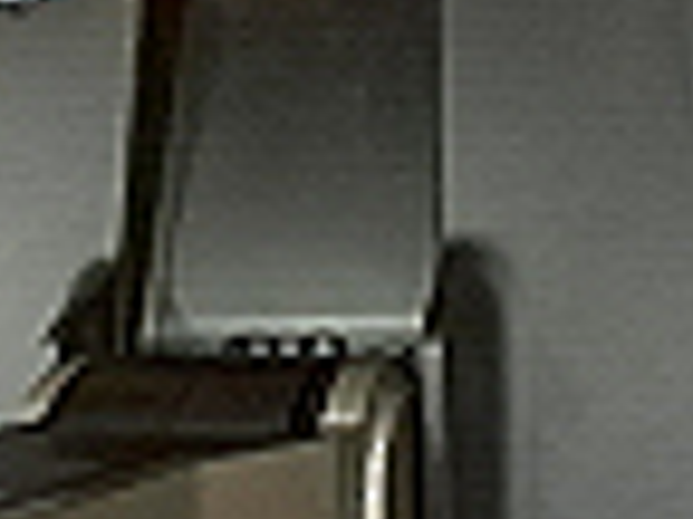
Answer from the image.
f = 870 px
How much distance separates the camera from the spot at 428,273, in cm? approximately 44.9 cm
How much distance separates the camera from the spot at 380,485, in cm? approximately 33.1 cm
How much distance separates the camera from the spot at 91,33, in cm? approximately 53.0 cm
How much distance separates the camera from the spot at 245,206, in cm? approximately 50.1 cm
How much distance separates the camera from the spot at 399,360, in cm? approximately 37.5 cm
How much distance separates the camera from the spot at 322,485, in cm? approximately 31.4 cm
